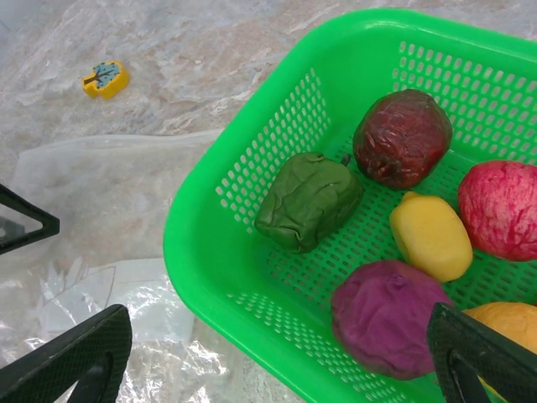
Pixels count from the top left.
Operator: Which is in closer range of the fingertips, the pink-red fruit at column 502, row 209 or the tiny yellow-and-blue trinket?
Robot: pink-red fruit
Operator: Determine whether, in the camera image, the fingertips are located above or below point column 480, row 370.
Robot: above
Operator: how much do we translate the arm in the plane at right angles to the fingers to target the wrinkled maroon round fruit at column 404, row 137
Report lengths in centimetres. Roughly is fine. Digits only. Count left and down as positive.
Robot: [-9, -1]
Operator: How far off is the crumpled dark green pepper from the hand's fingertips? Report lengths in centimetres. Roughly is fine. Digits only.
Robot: 15
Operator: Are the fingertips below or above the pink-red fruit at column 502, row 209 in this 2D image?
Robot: below
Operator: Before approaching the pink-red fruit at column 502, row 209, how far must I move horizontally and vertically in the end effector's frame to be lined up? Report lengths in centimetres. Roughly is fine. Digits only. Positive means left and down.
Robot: [-14, 2]
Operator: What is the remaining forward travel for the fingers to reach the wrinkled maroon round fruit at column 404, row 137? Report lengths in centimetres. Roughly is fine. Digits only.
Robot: 16
